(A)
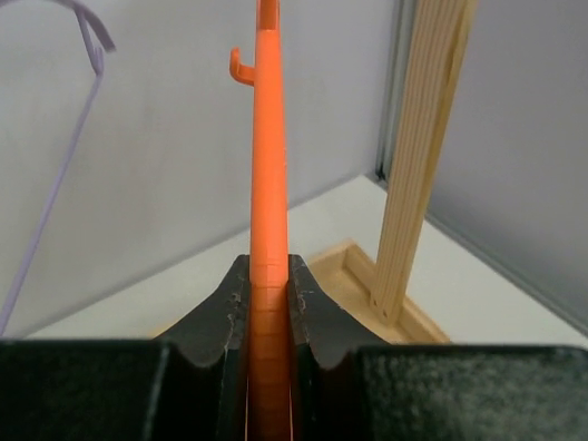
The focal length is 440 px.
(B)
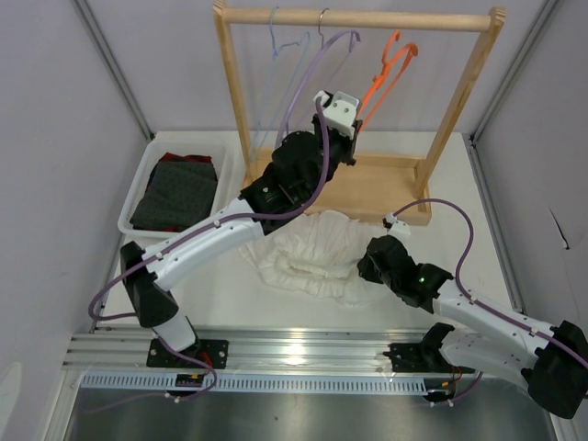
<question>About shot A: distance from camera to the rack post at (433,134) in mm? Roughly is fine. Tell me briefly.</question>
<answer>It's about 397 millimeters away.</answer>
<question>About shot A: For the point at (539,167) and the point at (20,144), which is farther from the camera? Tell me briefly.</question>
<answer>The point at (539,167) is deeper.</answer>
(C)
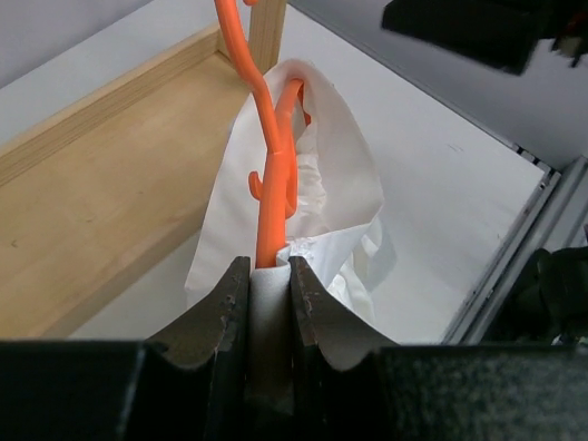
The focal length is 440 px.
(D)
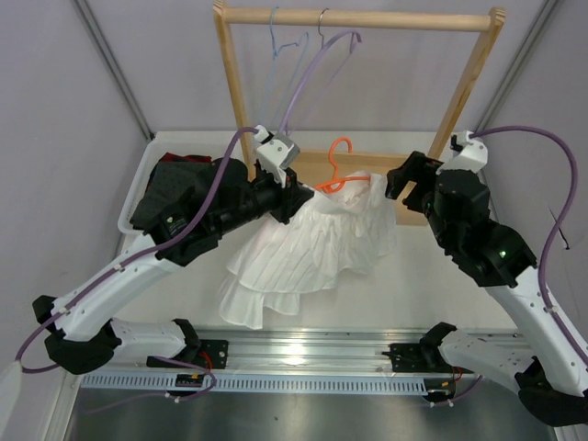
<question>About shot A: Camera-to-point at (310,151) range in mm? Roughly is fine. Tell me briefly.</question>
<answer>Estimated at 785 millimeters.</answer>
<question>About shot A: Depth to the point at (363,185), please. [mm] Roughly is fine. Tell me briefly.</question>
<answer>Estimated at 874 millimeters.</answer>
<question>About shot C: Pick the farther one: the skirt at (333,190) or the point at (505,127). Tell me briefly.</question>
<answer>It's the point at (505,127).</answer>
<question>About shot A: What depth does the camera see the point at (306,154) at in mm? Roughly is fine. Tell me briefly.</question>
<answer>784 millimeters from the camera.</answer>
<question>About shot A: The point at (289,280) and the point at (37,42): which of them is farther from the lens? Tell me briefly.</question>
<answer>It would be the point at (37,42).</answer>
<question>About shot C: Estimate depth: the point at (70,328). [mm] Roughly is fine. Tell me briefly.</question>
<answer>Around 481 millimeters.</answer>
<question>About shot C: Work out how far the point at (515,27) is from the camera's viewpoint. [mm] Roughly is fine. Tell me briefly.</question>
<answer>Somewhere near 218 millimeters.</answer>
